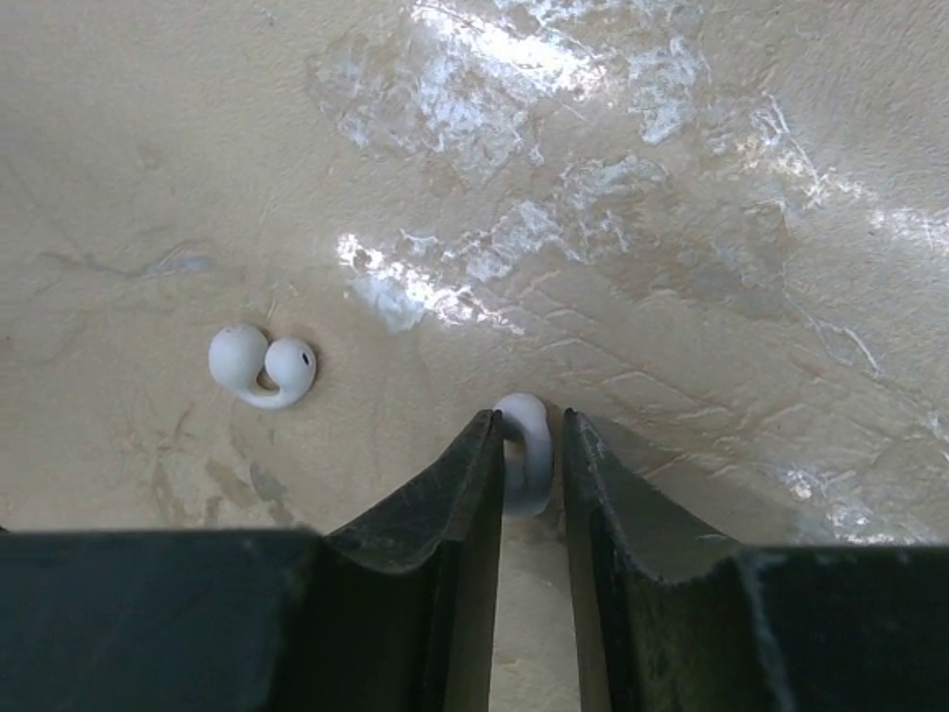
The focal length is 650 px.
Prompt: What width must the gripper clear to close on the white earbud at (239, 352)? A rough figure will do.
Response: 17 mm

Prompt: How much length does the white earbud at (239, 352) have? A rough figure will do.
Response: 27 mm

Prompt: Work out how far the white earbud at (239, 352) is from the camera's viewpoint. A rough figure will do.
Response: 167 mm

